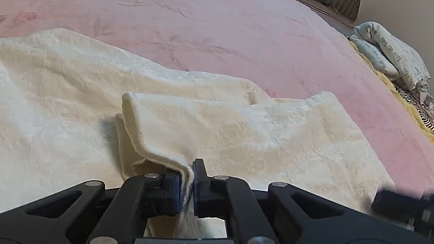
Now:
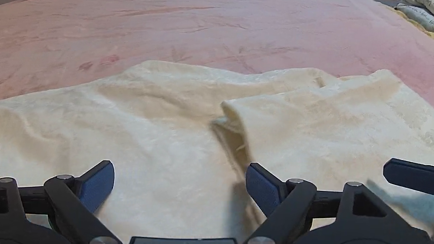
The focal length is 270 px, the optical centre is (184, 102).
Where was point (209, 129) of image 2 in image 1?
[109, 124]
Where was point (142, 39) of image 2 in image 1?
[70, 1]
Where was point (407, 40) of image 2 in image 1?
[354, 73]
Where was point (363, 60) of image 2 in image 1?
[304, 83]
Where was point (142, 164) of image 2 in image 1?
[16, 156]
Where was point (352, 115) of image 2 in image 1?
[280, 144]
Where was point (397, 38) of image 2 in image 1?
[344, 69]
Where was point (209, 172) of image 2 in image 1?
hidden
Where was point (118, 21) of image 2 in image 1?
out of view
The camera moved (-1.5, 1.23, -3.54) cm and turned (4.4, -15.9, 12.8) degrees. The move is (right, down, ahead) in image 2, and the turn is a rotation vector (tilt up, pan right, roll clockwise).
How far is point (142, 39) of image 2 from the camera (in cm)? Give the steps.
Match in image 1: (70, 1)
Lens distortion: too large to triangulate
Depth by eye: about 34.5 cm
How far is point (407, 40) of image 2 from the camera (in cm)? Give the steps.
Match in image 1: (354, 73)
Lens distortion: too large to triangulate
Depth by eye: about 40.1 cm
